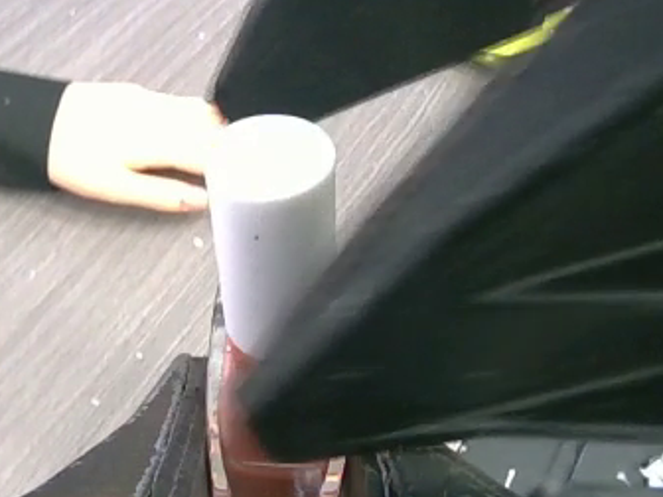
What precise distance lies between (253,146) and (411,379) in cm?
3.1

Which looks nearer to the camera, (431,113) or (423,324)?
(423,324)

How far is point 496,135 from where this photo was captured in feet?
0.21

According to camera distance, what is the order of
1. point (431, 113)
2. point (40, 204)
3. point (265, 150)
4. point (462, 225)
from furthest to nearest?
point (431, 113) → point (40, 204) → point (265, 150) → point (462, 225)

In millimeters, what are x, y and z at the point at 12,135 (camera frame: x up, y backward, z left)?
(62, -419, 176)

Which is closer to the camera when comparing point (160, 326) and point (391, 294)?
point (391, 294)

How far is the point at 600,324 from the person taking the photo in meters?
0.07

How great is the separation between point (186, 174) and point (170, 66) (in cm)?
10.0

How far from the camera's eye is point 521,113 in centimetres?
6.3

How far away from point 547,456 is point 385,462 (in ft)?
1.20

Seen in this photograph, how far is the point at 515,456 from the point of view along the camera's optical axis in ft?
1.40

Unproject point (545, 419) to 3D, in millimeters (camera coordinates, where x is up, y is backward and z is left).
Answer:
(-18, -83, -23)

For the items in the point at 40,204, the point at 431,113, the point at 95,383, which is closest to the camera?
the point at 95,383

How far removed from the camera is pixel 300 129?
3.56 inches

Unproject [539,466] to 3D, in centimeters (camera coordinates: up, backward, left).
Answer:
(-12.0, -42.6, -11.4)

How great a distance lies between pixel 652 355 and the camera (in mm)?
78

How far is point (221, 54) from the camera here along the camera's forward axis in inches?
21.36

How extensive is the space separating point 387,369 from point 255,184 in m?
0.02

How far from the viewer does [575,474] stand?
16.80 inches

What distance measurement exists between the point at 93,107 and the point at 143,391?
165mm

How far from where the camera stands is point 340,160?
513 millimetres

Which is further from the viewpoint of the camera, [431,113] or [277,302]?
[431,113]
